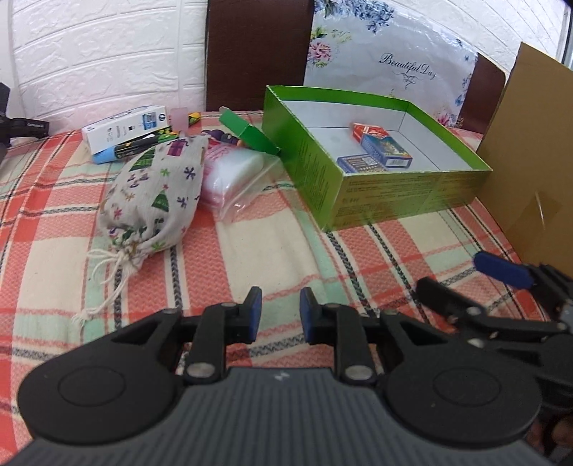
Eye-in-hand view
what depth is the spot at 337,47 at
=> 38.3 centimeters
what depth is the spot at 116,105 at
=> 36.8 centimeters
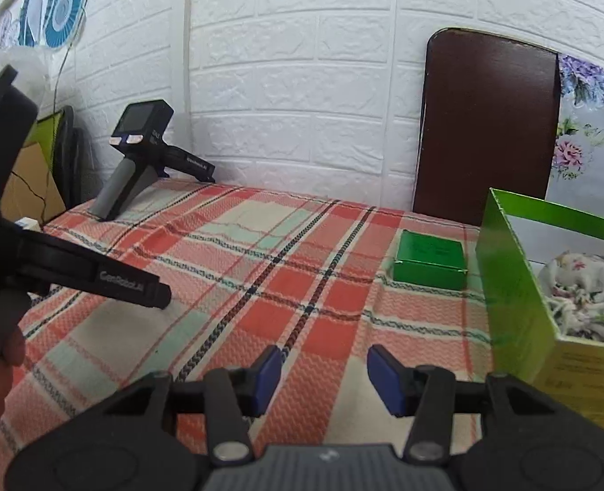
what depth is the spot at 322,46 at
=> 38.7 centimeters
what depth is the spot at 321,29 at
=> 37.6 centimeters
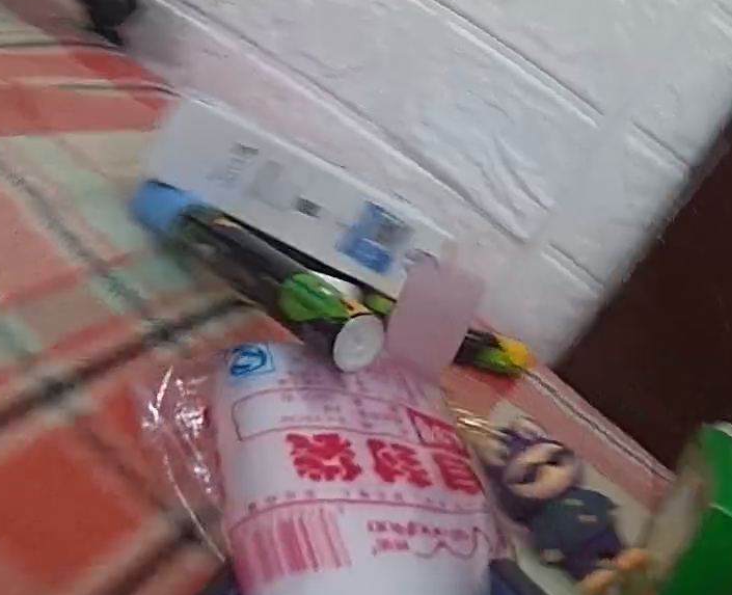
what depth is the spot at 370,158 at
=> 41.0 centimeters
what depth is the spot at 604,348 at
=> 36.6 centimeters
